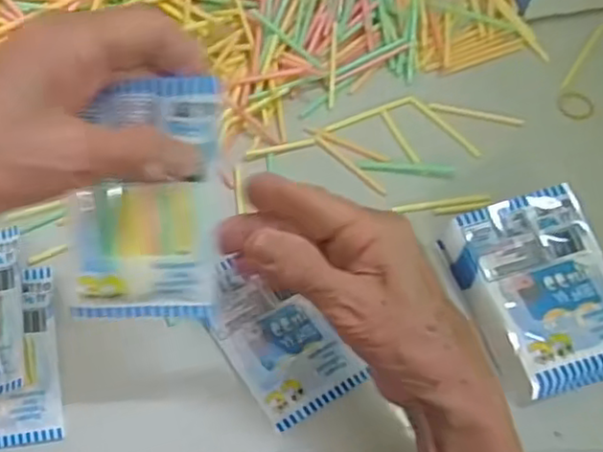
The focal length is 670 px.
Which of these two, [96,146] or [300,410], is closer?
[96,146]

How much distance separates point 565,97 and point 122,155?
0.353 meters

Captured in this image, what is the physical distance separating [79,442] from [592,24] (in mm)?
445

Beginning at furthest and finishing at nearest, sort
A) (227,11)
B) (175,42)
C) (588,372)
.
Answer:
(227,11) > (588,372) > (175,42)

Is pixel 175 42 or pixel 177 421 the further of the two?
pixel 177 421

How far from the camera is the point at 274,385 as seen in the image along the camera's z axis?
368mm

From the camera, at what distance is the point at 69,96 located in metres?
0.233

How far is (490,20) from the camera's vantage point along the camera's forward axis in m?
0.508

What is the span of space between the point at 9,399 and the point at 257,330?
14.6 cm

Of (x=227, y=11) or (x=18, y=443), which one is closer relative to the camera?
(x=18, y=443)

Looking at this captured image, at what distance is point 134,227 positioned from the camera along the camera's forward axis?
27.8 cm

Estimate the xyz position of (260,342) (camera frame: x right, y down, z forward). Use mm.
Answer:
(-24, 67, 380)

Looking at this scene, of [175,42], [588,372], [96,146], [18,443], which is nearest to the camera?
[96,146]

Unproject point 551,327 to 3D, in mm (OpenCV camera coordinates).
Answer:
(130, 56, 382)

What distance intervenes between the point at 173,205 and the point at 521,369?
214 millimetres

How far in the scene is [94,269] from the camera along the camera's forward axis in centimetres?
27.9

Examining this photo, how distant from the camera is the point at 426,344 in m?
0.284

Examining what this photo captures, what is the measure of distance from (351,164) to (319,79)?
0.071m

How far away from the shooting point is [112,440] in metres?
0.342

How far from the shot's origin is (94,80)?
24.0 centimetres

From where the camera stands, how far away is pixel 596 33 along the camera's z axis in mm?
516

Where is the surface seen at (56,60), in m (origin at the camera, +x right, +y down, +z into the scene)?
(-0.084, -0.056, 0.223)

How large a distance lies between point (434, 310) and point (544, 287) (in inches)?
5.19
